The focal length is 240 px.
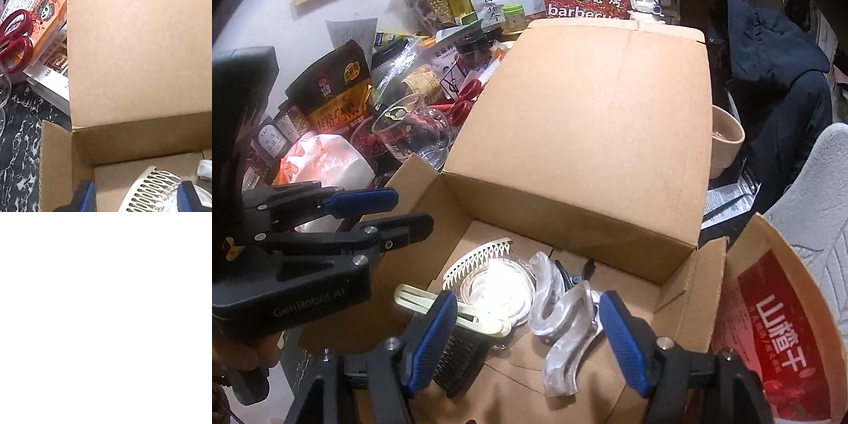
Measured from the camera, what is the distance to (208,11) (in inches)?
7.20

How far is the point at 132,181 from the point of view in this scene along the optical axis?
236mm

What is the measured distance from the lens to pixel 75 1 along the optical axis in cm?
20.3

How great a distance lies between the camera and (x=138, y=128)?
191 millimetres

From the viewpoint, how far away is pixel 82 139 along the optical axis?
19.9 cm

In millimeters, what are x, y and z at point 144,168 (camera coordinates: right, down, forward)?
(39, 64, 240)

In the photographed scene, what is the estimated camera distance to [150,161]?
0.797 ft

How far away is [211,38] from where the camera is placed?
0.18 m

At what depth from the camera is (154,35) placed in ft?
0.61

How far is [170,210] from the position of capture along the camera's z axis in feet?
0.67
